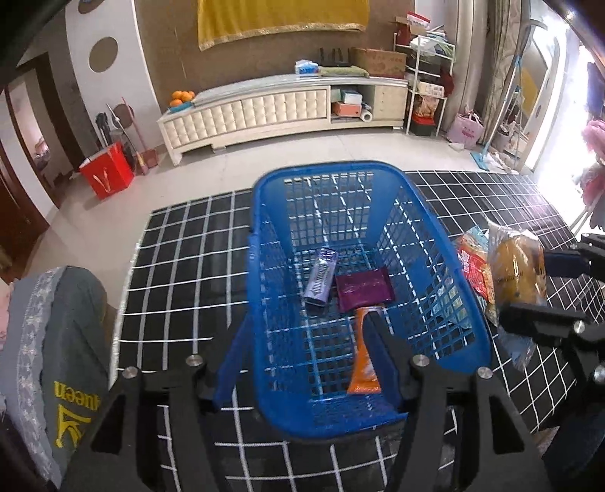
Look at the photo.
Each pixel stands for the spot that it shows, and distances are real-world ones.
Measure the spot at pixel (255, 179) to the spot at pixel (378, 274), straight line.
around 102.4 centimetres

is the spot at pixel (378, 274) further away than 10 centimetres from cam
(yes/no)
yes

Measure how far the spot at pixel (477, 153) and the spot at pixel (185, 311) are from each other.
around 200.1 centimetres

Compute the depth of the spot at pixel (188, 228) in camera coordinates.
around 38.1 centimetres

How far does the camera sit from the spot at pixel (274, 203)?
around 26.1 centimetres

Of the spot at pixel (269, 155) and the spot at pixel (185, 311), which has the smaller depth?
the spot at pixel (185, 311)

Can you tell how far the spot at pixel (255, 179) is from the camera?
around 115.4 centimetres

